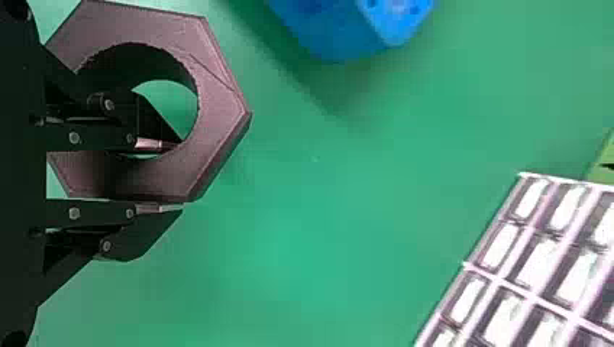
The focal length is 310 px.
Q: What is the Euclidean distance between the spot at [425, 262] and the spot at [278, 51]?
(A) 162 mm (B) 42 mm (C) 317 mm (D) 83 mm
A: C
Q: So how far away from us is the spot at [546, 120] in this picture?
(A) 464 mm (B) 865 mm
A: A
Q: What's the range from the camera to the spot at [278, 51]?
(A) 285 mm (B) 805 mm (C) 169 mm (D) 479 mm
A: A
Q: For this image, is the spot at [569, 256] less than 700 mm away from the camera?
(A) No (B) Yes
A: B
